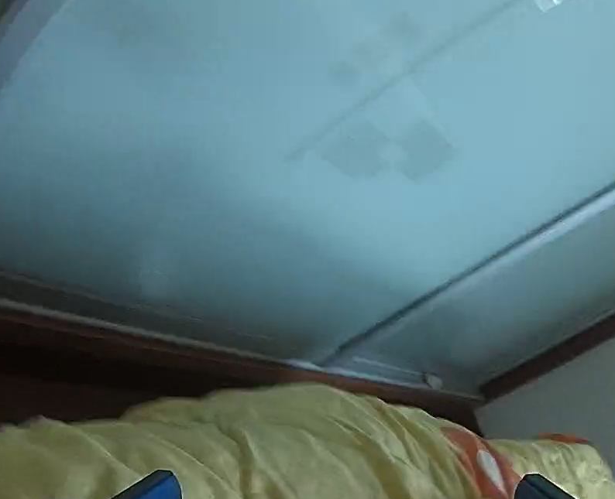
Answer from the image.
Query: Estimate depth: the surface at x=609, y=391.
Result: The depth of the surface at x=609, y=391 is 150.6 cm.
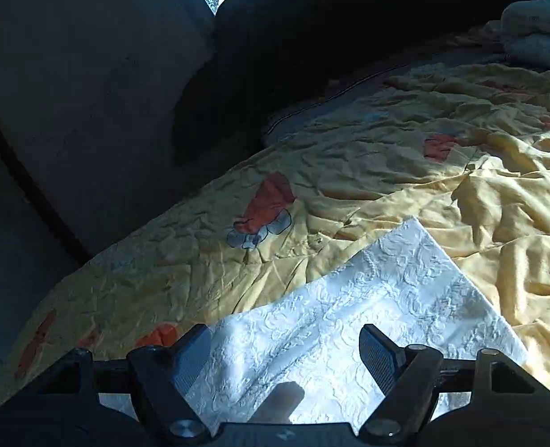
Query: Estimate depth: the surface at x=115, y=373.
Result: The depth of the surface at x=115, y=373 is 8.0 cm.
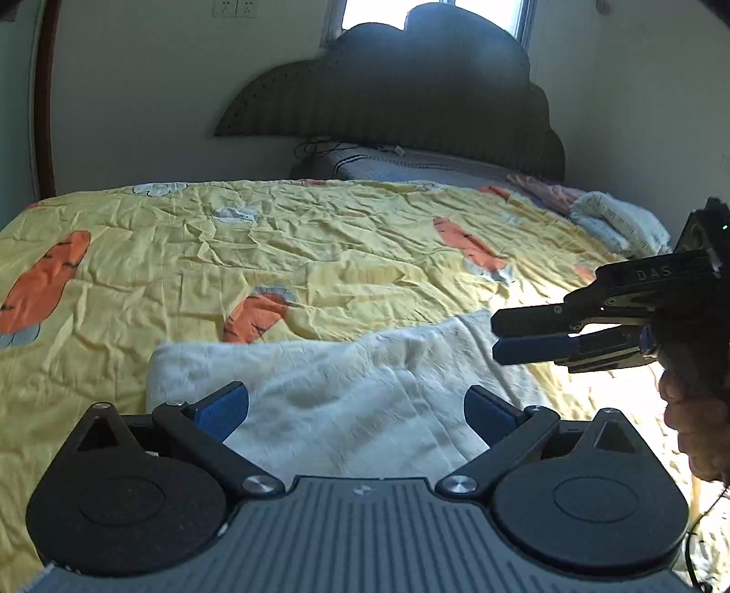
Query: Estimate depth: the surface at x=521, y=433.
Result: The depth of the surface at x=521, y=433 is 7.9 cm.
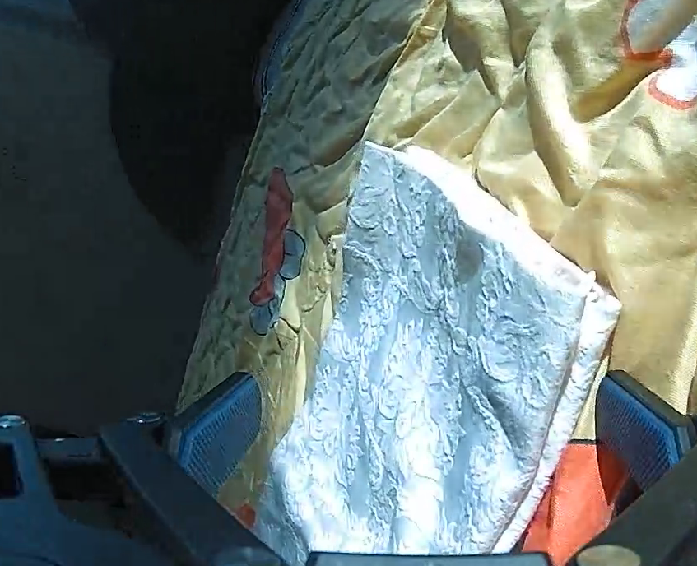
Query: Estimate depth: the surface at x=620, y=108.
Result: The depth of the surface at x=620, y=108 is 17.0 cm.
